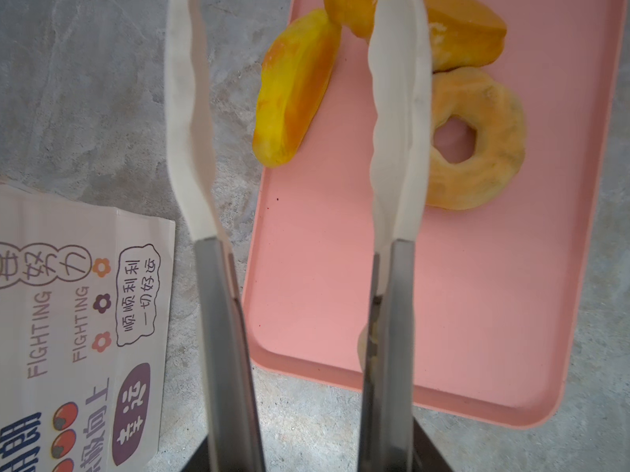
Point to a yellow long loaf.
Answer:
(296, 89)

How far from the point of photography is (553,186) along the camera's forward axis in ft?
0.733

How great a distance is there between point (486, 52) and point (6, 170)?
45.8cm

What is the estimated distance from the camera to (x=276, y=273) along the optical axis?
239mm

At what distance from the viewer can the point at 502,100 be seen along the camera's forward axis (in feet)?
0.678

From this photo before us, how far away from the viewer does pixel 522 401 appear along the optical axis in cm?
21.3

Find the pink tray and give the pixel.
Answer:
(461,306)

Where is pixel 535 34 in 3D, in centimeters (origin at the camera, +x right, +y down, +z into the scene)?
(18.4, -15.7, 23.5)

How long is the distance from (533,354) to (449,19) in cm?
24.9

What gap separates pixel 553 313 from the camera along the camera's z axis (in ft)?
0.707

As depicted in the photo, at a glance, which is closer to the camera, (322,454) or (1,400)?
(1,400)

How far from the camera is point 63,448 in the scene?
15.3cm

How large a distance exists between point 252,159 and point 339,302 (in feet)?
0.486

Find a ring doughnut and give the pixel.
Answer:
(478, 139)

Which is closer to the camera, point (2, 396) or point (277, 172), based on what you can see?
point (2, 396)

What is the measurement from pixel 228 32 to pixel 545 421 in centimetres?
43.2

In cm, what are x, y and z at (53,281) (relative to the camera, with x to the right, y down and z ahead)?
(-15.1, 2.4, 15.1)

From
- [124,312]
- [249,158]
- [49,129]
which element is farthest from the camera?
[49,129]

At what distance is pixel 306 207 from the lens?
24.2 cm

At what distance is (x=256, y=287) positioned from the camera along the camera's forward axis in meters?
0.240
